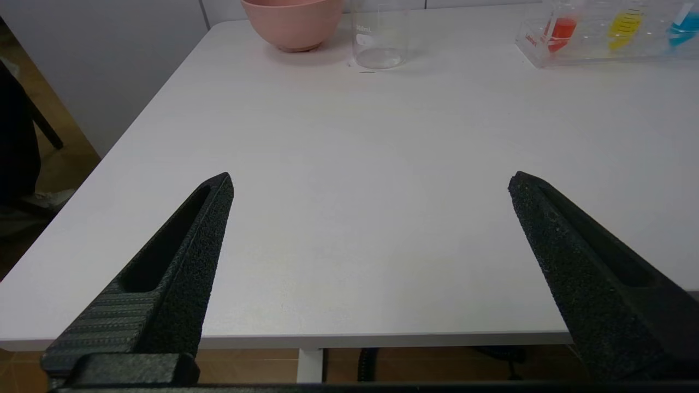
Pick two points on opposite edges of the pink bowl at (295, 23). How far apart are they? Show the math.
Physical size ≈ 11.8 cm
Edge pixels: (252, 25), (337, 25)
Size in pixels = 337 − 252 = 85 px
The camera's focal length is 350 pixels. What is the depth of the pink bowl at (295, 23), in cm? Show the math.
Depth = focal length × physical size / size in pixels = 350 × 11.8 / 85 = 48.6 cm
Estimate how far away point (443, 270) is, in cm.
24.3
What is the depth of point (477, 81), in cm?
42.3
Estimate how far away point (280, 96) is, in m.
0.431
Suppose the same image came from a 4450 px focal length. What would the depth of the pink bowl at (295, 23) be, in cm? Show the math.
Depth = focal length × physical size / size in pixels = 4450 × 11.8 / 85 = 617.8 cm
